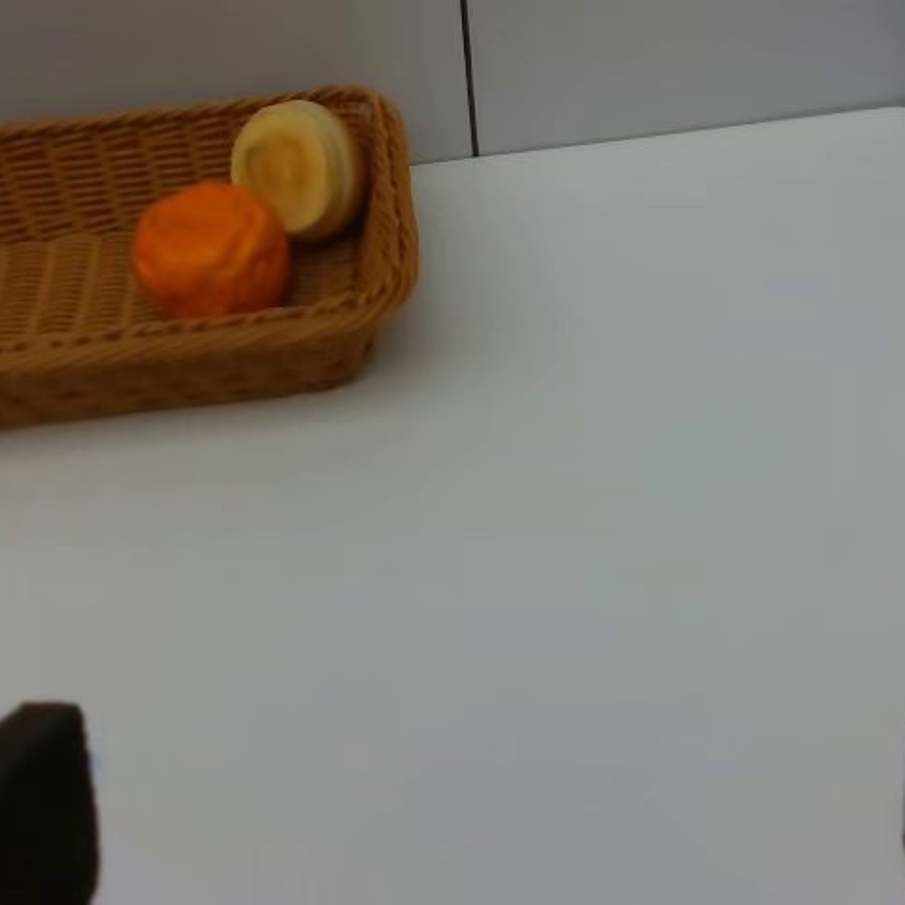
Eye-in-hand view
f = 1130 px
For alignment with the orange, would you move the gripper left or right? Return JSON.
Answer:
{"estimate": "left"}
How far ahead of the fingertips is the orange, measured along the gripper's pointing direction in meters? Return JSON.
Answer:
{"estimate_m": 0.429}
